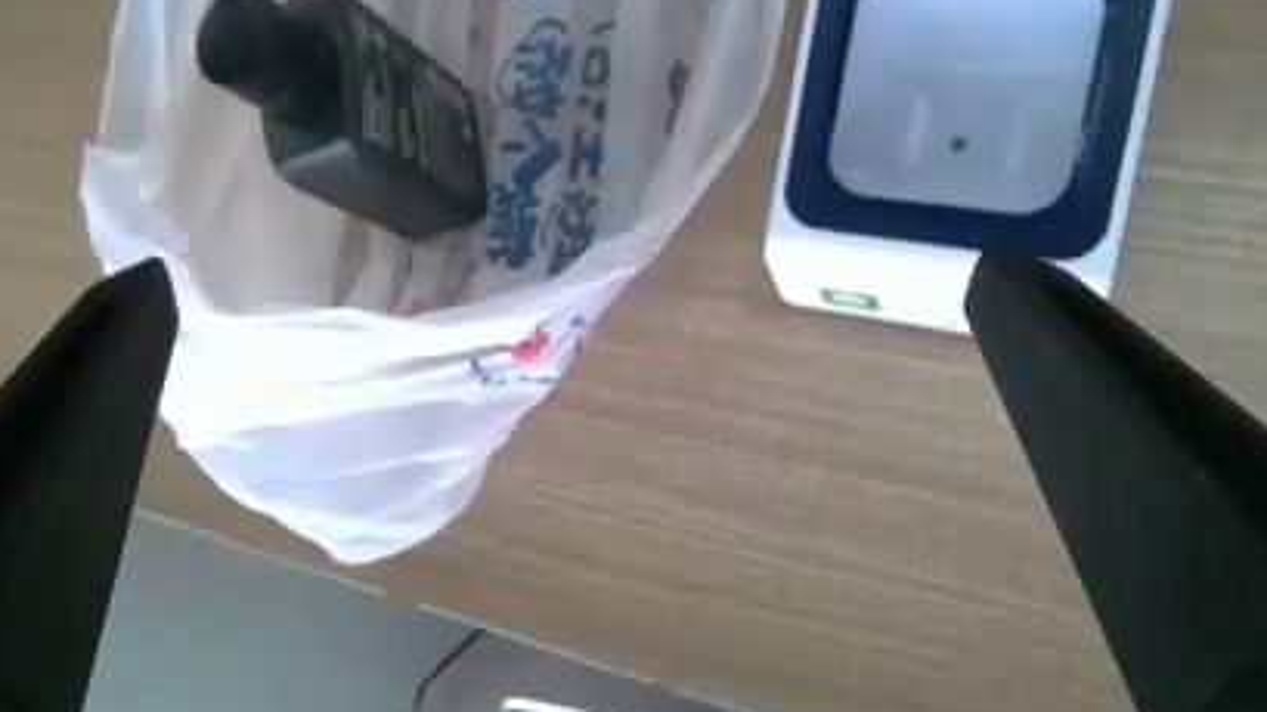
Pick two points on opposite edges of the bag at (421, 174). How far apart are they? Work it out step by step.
Real size ≈ 22.6 cm
Endpoints: (85, 174), (714, 174)
Size in the image = 714 - 85 = 629 px
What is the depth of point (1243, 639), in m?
0.077
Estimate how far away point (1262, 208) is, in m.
0.301
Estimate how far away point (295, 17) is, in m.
0.331
